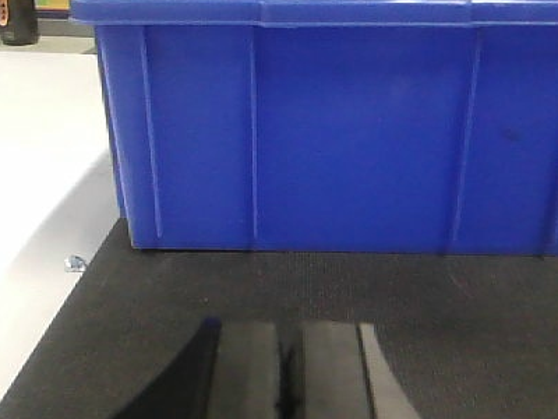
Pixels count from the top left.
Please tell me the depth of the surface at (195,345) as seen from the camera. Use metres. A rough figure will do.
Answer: 0.11
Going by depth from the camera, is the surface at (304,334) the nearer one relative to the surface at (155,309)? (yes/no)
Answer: yes
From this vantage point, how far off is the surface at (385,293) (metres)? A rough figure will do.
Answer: 0.43
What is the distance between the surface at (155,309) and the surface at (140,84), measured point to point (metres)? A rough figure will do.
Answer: 0.14
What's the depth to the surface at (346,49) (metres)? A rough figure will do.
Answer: 0.42
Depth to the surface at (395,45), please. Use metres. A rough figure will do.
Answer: 0.41
